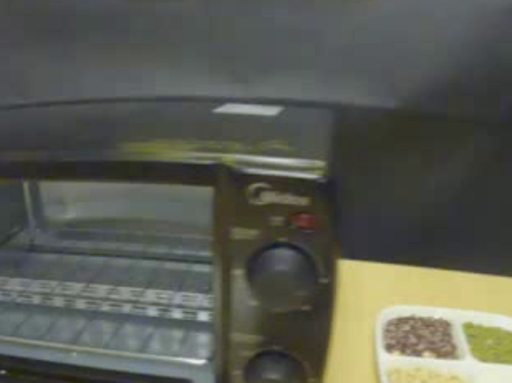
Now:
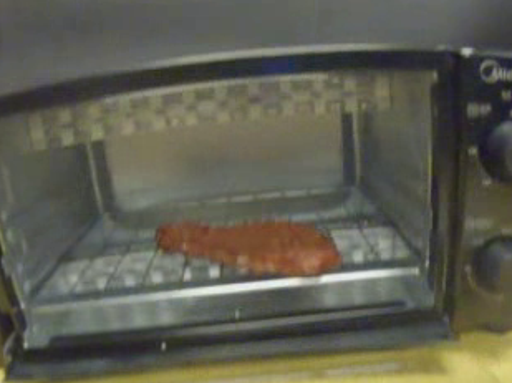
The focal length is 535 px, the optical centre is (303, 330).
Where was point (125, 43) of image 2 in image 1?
[101, 49]
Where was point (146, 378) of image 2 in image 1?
out of view
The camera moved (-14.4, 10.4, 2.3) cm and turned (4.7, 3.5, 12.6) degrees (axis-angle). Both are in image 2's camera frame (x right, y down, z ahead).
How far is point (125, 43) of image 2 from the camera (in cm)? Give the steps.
Same point in image 1: (101, 49)
Lens distortion: too large to triangulate
Estimated depth: about 51.4 cm
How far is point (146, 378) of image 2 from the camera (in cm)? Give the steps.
Same point in image 1: out of view, so can't triangulate
Estimated depth: about 32.0 cm
